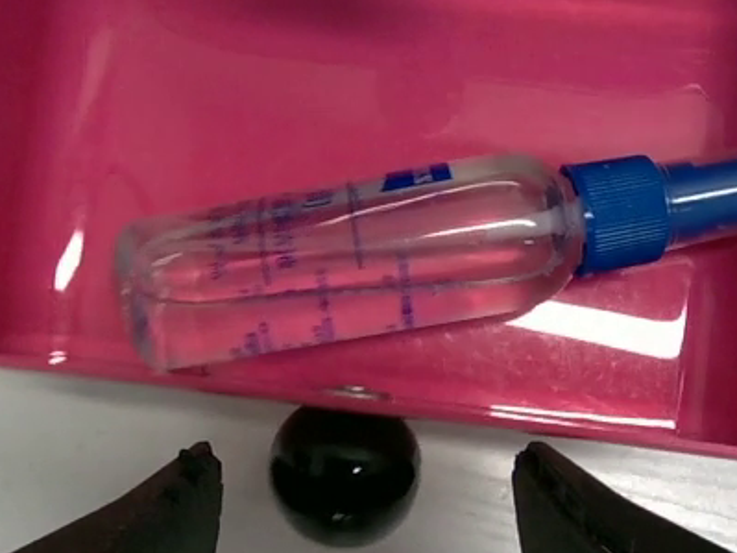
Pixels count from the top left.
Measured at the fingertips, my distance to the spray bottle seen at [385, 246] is 43 mm.
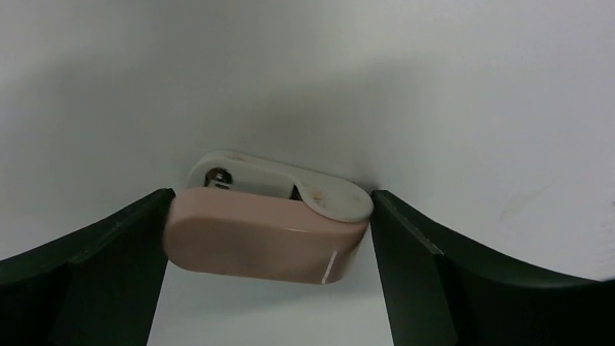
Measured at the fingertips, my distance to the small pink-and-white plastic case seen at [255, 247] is 30 mm.
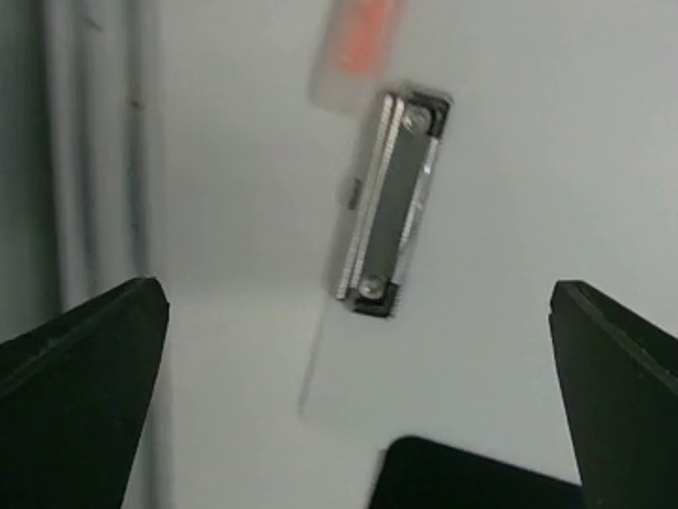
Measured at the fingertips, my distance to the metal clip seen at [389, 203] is 151 mm.
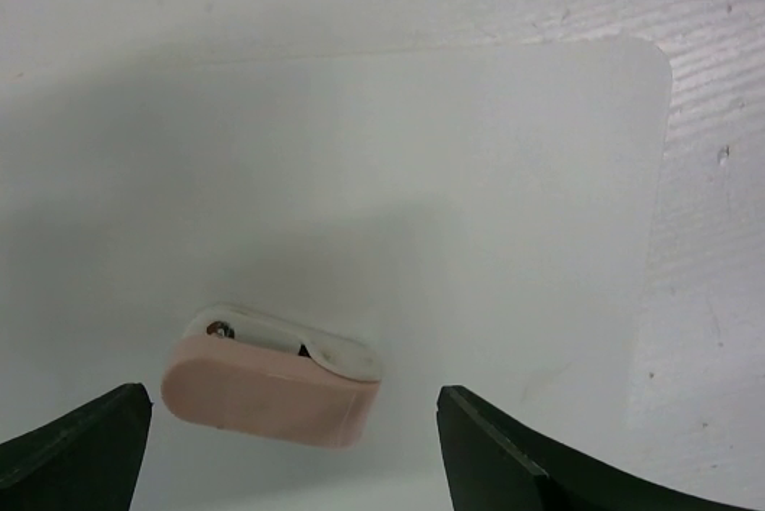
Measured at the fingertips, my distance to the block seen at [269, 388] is 13 mm.
